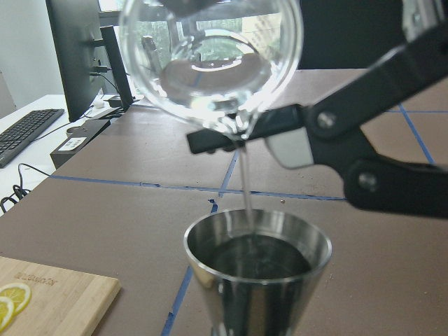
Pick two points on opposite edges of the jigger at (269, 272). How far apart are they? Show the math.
Actual span ≈ 6.8 cm
Endpoints: (194, 272), (320, 272)
Span in the image = 320 - 194 = 126 px
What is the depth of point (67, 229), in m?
0.568
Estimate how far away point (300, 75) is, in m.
1.195
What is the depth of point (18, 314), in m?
0.407
